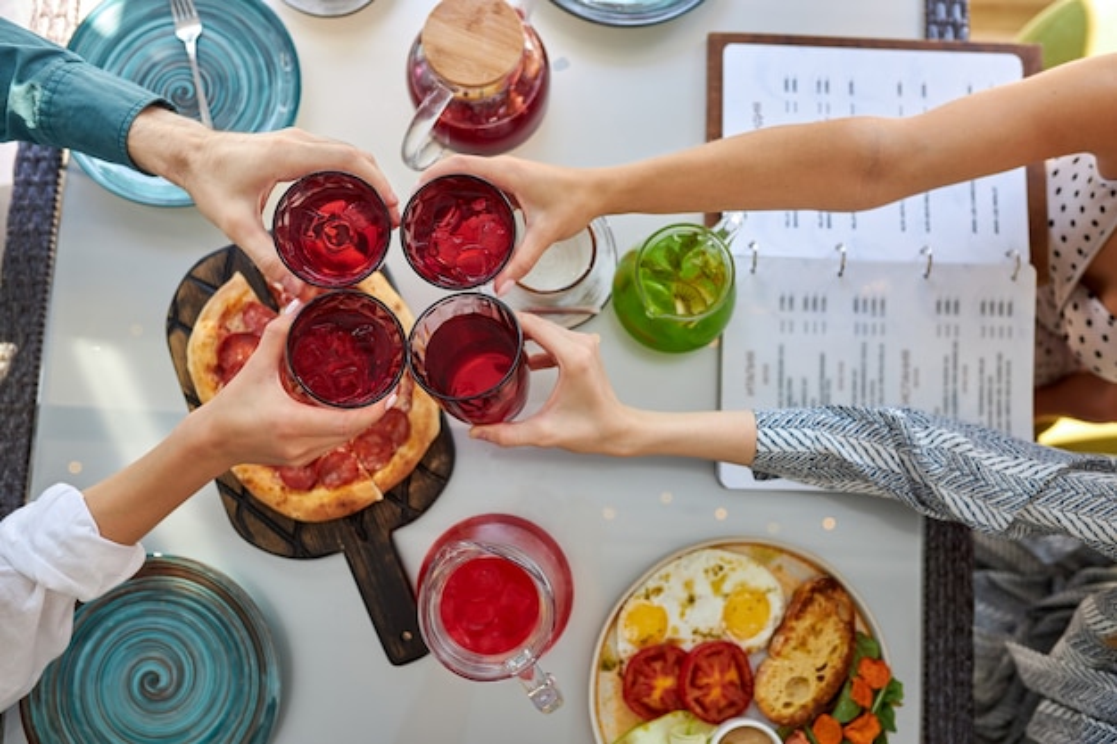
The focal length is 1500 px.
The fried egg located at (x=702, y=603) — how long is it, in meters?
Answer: 0.14m
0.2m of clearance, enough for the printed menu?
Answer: nope
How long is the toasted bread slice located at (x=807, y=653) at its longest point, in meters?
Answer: 0.13m
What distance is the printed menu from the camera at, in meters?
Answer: 1.32m
